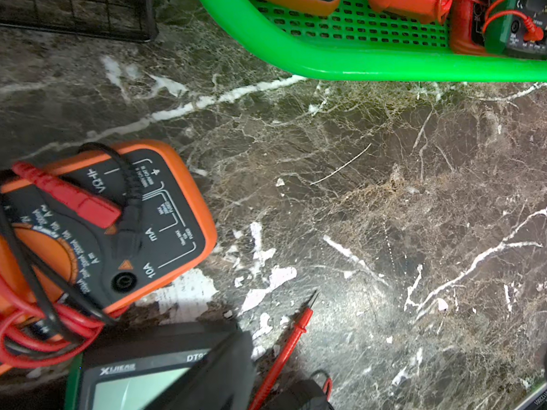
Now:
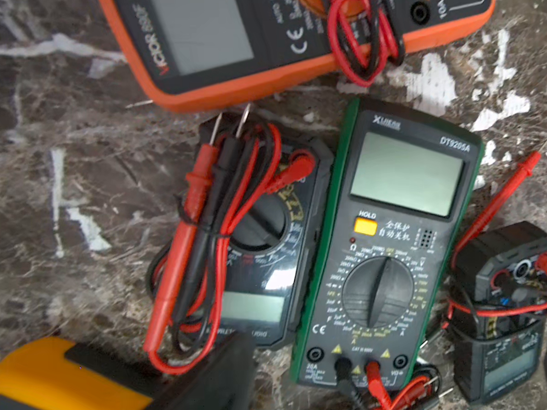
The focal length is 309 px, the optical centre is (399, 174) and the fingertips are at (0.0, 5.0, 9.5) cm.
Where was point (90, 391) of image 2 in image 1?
out of view
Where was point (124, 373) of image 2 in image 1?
out of view
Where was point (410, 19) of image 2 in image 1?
[113, 290]
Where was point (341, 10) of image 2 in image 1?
[7, 329]
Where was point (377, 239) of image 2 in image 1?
out of view
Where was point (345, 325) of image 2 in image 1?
out of view
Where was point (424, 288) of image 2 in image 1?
out of view
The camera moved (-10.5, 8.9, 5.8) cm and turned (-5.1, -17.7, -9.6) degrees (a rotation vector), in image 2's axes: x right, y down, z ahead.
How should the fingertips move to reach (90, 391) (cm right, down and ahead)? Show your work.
In image 1: out of view, so can't triangulate
Estimated depth ≈ 15.5 cm
Right of the camera ≈ -15.6 cm
Down from the camera ≈ 10.3 cm
From the fingertips = (right, down, depth) - fingertips = (-15.6, 10.3, 15.5) - (0.0, 5.0, 9.5) = (-15.6, 5.3, 6.0) cm
If I closed now, would that point be between the fingertips? no
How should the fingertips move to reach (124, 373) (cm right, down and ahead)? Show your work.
In image 1: out of view, so can't triangulate
Estimated depth ≈ 17.2 cm
Right of the camera ≈ -15.4 cm
Down from the camera ≈ 10.4 cm
From the fingertips = (right, down, depth) - fingertips = (-15.4, 10.4, 17.2) - (0.0, 5.0, 9.5) = (-15.4, 5.4, 7.7) cm
If I closed now, would that point be between the fingertips? no
